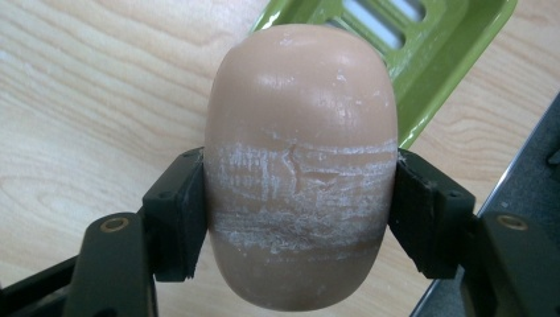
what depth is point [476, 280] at 6.5 cm.
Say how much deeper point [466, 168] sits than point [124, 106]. 3.1 cm.
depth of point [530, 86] 17.7 cm.
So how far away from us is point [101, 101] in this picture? 15.1 cm.
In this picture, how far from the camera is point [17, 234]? 16.6 cm.
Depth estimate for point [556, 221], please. 100.0 cm.
